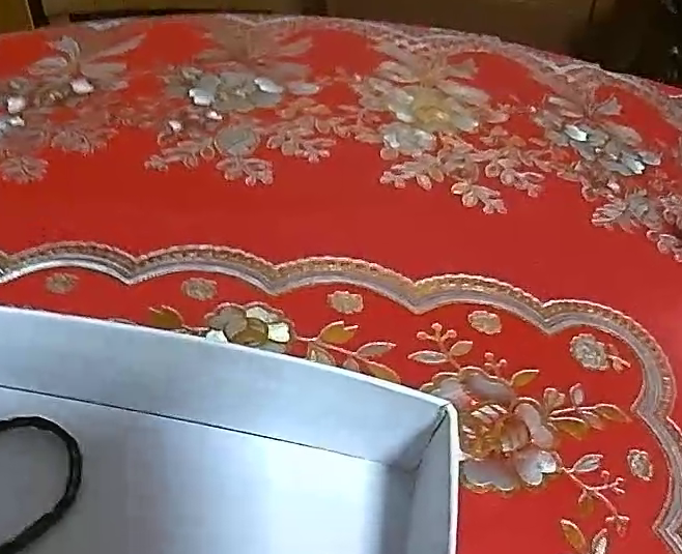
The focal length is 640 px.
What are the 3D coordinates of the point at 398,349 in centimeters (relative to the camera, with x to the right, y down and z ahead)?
(2.0, 2.4, 21.9)

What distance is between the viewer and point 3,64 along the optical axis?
0.37 m

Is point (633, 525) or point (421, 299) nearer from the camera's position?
point (633, 525)

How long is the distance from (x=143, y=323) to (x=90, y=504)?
7.1 centimetres

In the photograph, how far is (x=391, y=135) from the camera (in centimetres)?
32.0

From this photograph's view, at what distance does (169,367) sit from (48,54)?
30.1 centimetres

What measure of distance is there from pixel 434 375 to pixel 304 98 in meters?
0.18

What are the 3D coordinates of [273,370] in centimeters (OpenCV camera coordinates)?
(-1.8, 2.5, 16.7)

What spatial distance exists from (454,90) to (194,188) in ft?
0.59

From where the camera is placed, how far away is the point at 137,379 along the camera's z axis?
176mm

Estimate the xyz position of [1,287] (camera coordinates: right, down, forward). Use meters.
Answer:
(-0.126, -0.001, 0.220)

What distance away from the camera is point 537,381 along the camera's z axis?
0.22 meters

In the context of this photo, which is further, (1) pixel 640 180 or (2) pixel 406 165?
(1) pixel 640 180

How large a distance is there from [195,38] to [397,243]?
22.2 centimetres

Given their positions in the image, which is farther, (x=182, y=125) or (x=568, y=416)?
(x=182, y=125)

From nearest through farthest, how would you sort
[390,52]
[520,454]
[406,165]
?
[520,454] → [406,165] → [390,52]

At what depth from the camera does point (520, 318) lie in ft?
0.78

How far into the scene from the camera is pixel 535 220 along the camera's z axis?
0.29 meters

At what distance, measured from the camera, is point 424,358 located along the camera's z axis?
217mm

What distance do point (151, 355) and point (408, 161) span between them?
17.8 centimetres

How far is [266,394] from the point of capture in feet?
0.57

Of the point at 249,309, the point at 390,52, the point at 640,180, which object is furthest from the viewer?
the point at 390,52

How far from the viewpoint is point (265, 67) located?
0.36 metres
